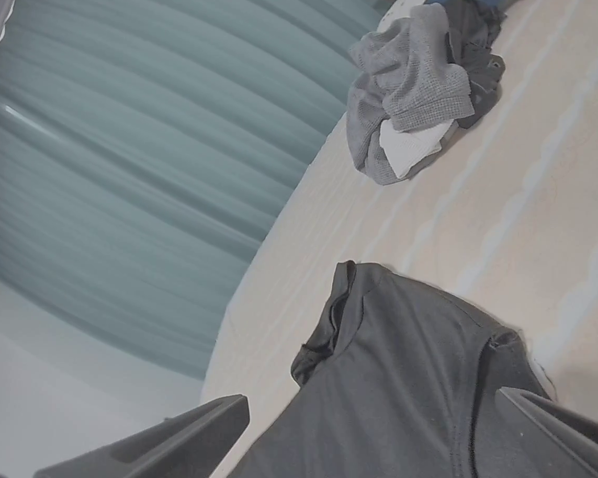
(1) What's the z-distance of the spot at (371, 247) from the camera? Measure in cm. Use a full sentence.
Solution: Looking through the camera, the spot at (371, 247) is about 32.5 centimeters away.
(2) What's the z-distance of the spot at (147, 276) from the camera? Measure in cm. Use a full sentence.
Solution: Looking through the camera, the spot at (147, 276) is about 186.4 centimeters away.
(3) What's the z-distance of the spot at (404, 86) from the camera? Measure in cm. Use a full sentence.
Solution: Looking through the camera, the spot at (404, 86) is about 25.1 centimeters away.
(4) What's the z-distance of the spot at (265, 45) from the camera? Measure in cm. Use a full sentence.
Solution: Looking through the camera, the spot at (265, 45) is about 123.9 centimeters away.
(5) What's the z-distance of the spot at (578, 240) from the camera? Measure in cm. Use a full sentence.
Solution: Looking through the camera, the spot at (578, 240) is about 9.8 centimeters away.
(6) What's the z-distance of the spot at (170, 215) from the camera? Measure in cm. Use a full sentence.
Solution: Looking through the camera, the spot at (170, 215) is about 166.1 centimeters away.
